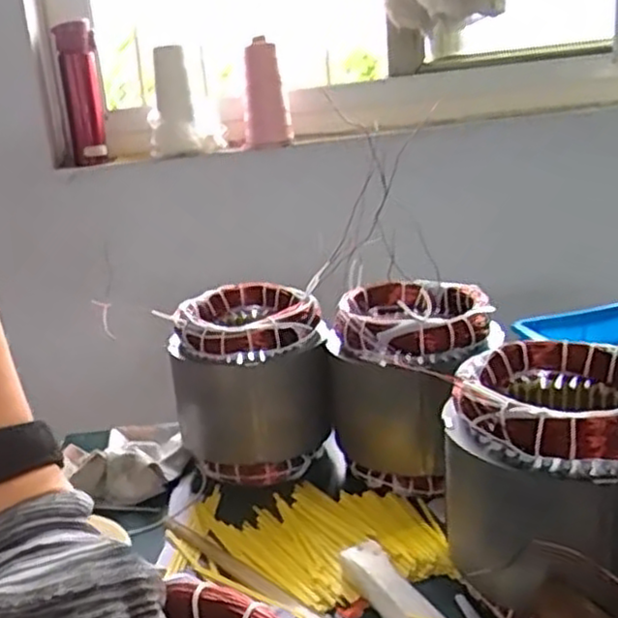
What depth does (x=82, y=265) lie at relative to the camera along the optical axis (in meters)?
1.201

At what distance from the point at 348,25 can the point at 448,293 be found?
677mm

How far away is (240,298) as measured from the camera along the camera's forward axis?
2.502 feet

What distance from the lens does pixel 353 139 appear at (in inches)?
44.82

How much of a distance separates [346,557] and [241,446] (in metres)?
0.171

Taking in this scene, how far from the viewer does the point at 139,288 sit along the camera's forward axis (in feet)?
3.893

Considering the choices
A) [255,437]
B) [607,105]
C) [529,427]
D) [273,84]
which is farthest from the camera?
[607,105]

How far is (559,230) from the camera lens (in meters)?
1.763

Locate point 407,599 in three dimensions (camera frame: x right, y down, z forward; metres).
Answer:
(0.066, 0.197, 0.502)

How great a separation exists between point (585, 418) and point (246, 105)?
0.855 metres

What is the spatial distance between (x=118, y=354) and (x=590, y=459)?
36.66 inches

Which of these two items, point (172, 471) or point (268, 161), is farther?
point (268, 161)

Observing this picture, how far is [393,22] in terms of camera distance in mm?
1136

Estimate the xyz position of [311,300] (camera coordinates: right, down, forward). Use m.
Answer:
(0.001, -0.008, 0.691)

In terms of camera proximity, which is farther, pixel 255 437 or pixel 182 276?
pixel 182 276

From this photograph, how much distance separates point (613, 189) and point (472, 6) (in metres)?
0.695

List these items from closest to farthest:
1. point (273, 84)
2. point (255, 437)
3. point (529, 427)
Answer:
1. point (529, 427)
2. point (255, 437)
3. point (273, 84)

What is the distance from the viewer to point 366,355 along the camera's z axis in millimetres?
630

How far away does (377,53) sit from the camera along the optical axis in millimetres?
1193

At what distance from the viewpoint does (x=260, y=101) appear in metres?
1.142

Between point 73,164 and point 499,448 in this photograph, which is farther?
point 73,164

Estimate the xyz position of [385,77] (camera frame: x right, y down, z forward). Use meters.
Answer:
(0.125, -0.387, 1.221)

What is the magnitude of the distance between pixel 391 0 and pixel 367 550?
856 millimetres
